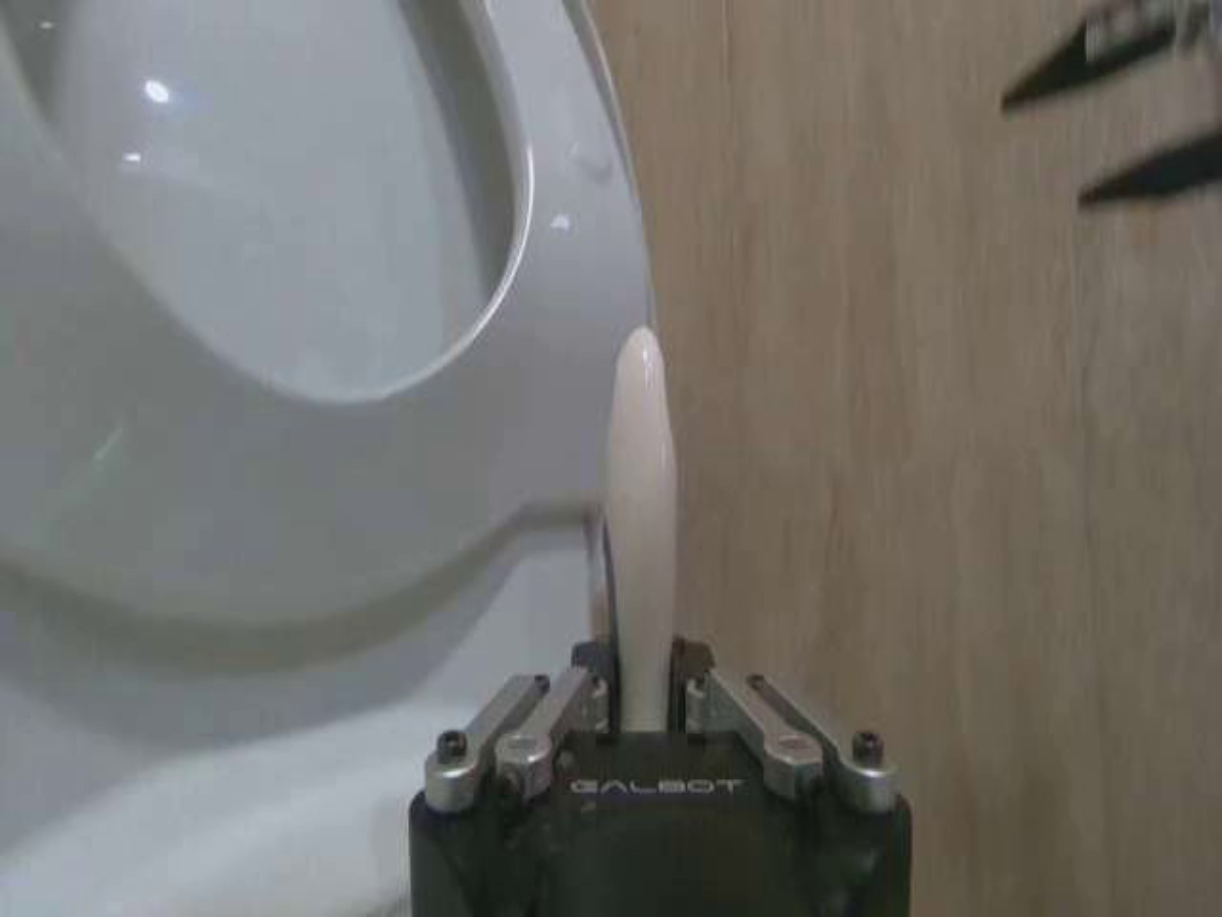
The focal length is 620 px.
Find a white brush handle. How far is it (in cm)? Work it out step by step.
Pixel: (638, 438)
Opposite edges: (608, 529), (674, 529)
Size in the image = 674 - 608 = 66 px
Actual size ~ 1.8 cm
Depth = focal length * actual size / size in the image = 620 * 1.8 / 66 = 16.9 cm
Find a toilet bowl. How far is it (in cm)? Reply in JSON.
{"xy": [325, 268], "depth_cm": 31.5}
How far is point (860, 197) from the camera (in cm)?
59.1
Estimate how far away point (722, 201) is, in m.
0.704
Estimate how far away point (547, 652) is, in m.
0.309
